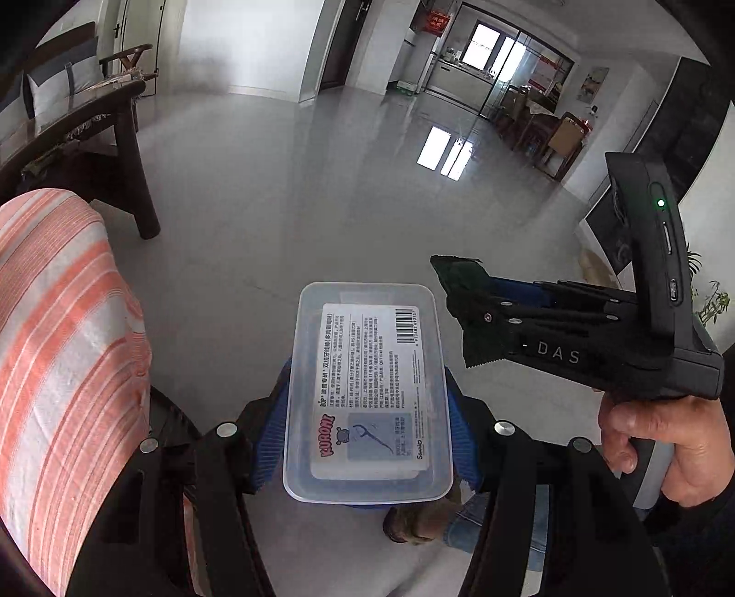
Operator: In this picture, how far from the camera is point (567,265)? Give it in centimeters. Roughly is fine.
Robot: Approx. 139 centimeters.
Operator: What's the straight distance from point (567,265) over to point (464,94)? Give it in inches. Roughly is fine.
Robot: Approx. 165 inches.
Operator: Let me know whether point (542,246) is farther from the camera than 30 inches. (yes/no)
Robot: Yes.
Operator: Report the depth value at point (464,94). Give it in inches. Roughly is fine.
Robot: Approx. 145 inches.
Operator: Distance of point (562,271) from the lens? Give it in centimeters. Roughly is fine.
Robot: Approx. 132 centimeters.
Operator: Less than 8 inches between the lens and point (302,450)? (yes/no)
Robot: Yes.
